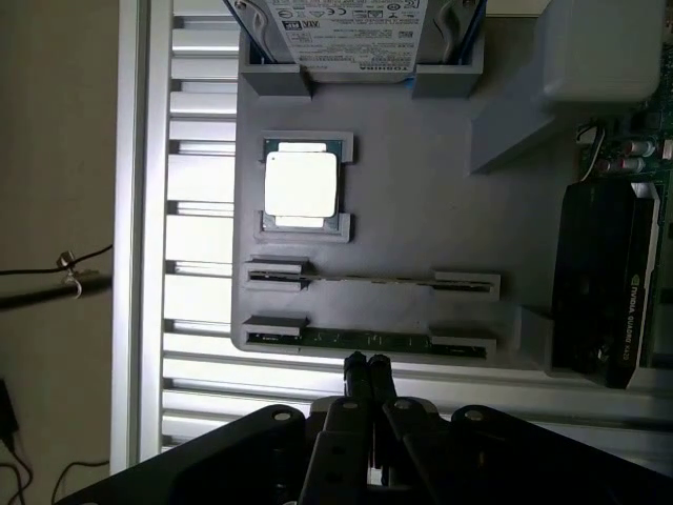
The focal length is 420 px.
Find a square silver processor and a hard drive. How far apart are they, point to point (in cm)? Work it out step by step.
Square silver processor: pixel (300, 179), depth ≈ 24.0 cm
Hard drive: pixel (344, 41), depth ≈ 18.7 cm
Offset across the image ≈ 5.8 cm
Depth offset = 24.0 − 18.7 = 5.3 cm
Total distance = √(offset across the image² + depth offset²) = √(5.8² + 5.3²) = 7.9 cm
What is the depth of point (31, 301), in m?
0.412
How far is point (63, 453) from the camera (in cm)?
121.2
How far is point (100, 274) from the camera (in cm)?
51.3
